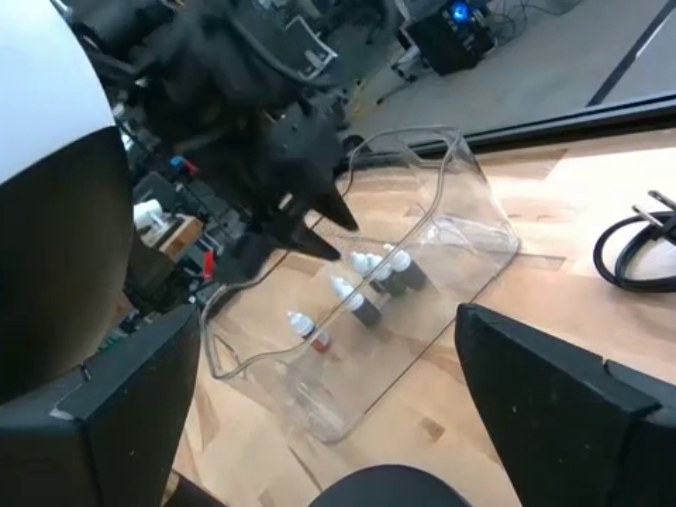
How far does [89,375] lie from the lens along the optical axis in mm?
66

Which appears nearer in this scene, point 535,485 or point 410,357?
point 535,485

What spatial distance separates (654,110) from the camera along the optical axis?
356 millimetres

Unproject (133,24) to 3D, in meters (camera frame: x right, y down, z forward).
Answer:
(-0.143, -0.160, 0.305)

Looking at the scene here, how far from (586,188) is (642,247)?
8.7 centimetres

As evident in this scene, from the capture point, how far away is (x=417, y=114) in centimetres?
341.5

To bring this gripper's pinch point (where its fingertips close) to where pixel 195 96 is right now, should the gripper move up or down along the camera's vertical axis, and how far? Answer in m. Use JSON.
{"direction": "up", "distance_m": 0.118}

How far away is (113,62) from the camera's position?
293 millimetres

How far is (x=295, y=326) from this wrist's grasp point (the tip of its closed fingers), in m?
0.35

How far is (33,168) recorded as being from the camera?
0.336ft

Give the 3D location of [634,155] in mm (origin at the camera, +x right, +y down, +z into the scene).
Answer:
(218, -72, 357)

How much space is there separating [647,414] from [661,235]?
250 mm

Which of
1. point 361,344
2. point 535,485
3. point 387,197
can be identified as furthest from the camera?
point 387,197

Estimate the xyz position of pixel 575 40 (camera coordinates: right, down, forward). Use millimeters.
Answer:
(1245, -1128, 2523)

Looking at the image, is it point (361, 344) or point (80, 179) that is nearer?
point (80, 179)

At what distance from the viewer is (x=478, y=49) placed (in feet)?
10.72

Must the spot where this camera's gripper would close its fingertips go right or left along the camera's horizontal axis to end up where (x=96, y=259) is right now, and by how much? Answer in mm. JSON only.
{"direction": "left", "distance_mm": 69}

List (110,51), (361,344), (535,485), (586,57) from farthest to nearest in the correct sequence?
(586,57) > (361,344) > (110,51) > (535,485)

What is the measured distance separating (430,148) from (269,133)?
0.31m

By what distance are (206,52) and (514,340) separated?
251mm

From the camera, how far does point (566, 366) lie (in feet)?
0.26

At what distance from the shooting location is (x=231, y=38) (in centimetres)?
27.9

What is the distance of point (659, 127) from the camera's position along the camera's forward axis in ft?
1.18

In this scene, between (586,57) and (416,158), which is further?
(586,57)

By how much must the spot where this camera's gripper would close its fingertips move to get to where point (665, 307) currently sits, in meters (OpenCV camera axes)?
(0.175, 0.011, 0.152)

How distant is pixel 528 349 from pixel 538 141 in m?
0.42

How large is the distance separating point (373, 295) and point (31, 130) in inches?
13.81
